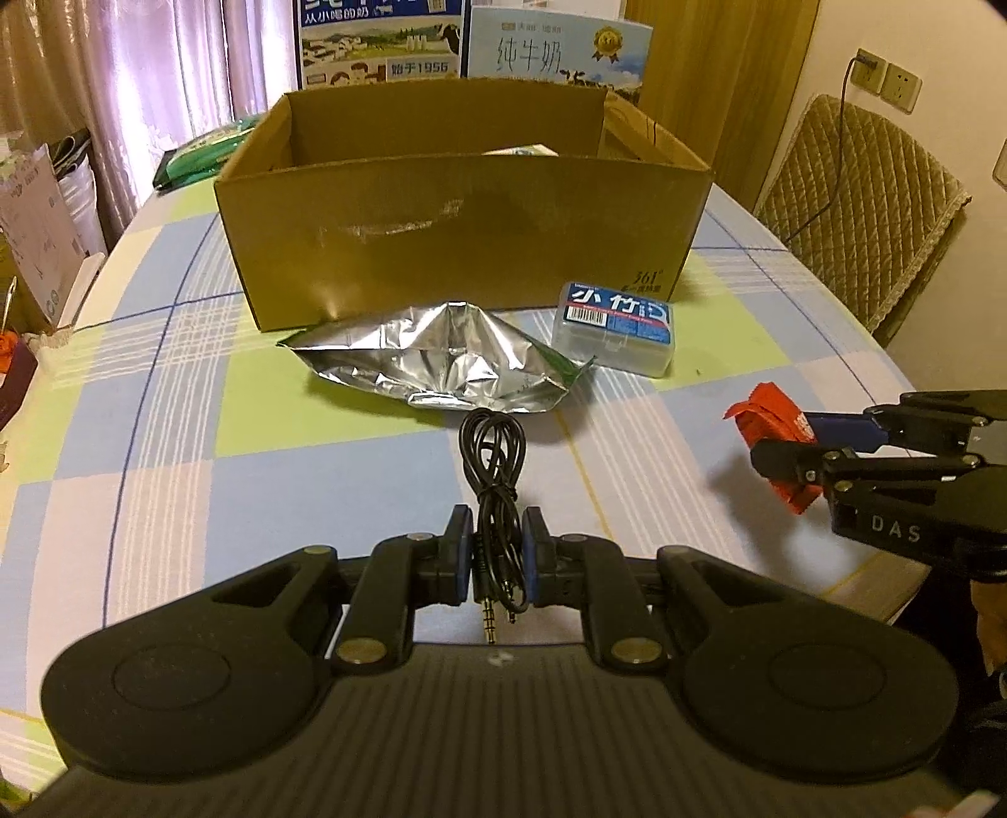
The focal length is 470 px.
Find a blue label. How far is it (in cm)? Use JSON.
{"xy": [614, 328], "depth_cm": 31.0}
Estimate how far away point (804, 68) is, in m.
0.711
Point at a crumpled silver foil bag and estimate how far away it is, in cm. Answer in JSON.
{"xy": [441, 359], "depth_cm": 27.5}
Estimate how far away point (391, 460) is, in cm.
26.5
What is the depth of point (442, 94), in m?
0.388
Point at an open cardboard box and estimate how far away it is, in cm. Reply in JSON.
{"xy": [466, 214], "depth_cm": 28.4}
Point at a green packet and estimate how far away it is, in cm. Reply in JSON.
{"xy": [202, 158], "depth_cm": 47.8}
